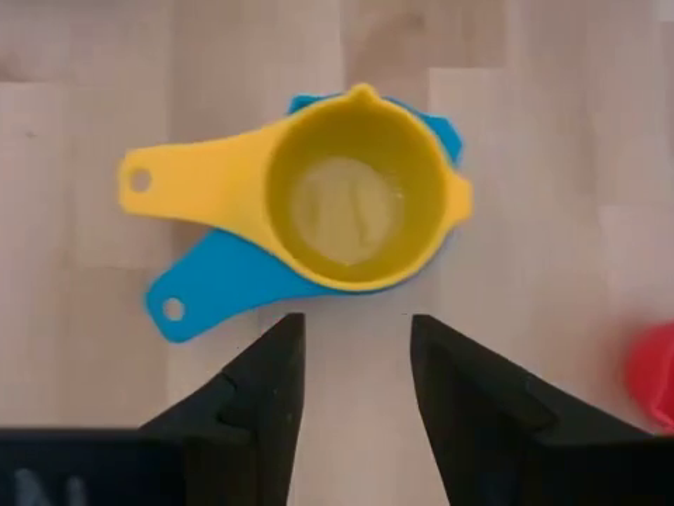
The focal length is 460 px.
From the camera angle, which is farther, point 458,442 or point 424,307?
point 424,307

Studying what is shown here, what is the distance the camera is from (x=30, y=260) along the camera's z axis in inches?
8.54

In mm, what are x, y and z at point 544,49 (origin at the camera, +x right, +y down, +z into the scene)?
(108, -106, 241)

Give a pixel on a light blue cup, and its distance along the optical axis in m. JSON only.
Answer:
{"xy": [205, 283], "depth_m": 0.192}

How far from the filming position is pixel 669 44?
0.246m

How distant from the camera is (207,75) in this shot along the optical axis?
0.774ft

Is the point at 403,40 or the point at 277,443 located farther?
the point at 403,40

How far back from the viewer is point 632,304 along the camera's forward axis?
23.6 cm

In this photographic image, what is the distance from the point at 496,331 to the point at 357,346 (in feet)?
0.234

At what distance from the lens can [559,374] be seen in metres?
0.234

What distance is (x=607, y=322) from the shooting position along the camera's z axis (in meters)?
0.236

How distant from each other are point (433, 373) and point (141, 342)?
179 mm

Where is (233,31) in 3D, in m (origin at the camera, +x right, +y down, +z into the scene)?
(-0.055, -0.118, 0.240)

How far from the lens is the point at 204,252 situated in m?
0.191

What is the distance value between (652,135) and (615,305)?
0.089m

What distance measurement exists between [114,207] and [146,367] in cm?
8.1

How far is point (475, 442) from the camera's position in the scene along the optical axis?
0.067m

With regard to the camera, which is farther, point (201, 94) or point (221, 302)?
point (201, 94)
